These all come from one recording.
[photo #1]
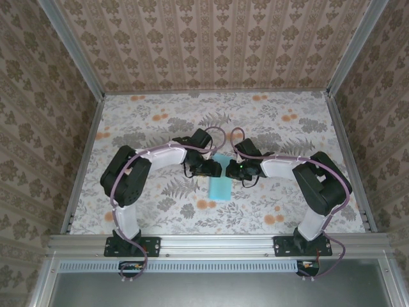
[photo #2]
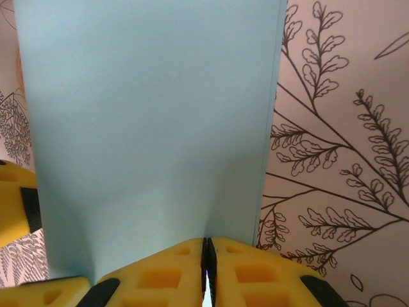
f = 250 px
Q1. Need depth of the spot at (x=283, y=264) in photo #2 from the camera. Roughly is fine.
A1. That's 7 centimetres.

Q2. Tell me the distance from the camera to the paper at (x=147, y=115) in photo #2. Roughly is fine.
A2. Around 9 centimetres.

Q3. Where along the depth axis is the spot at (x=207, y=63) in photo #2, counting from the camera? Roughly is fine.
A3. Maybe 8 centimetres.

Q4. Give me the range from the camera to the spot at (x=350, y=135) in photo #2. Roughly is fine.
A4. Close to 6 centimetres.

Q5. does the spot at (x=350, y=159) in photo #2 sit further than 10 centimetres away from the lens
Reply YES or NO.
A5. NO.

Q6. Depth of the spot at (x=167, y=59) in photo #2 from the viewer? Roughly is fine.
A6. Close to 8 centimetres.

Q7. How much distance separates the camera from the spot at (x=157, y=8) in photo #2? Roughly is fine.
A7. 8 centimetres.

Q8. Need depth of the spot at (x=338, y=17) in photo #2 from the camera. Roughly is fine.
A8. About 6 centimetres from the camera.

